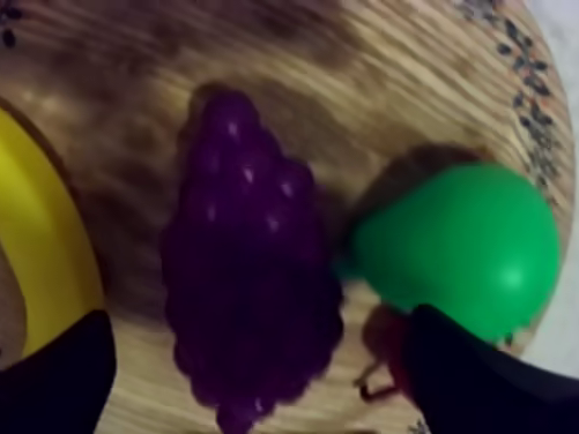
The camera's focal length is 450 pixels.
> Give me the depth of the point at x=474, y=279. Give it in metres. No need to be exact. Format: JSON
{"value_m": 0.14}
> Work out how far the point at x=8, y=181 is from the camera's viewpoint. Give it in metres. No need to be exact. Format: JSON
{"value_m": 0.13}
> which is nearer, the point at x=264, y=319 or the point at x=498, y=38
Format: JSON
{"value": "point at x=264, y=319"}
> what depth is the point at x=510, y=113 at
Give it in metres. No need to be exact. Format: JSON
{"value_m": 0.18}
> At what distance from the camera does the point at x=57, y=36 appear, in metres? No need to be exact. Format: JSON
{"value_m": 0.15}
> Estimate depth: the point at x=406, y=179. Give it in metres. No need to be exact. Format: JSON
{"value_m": 0.19}
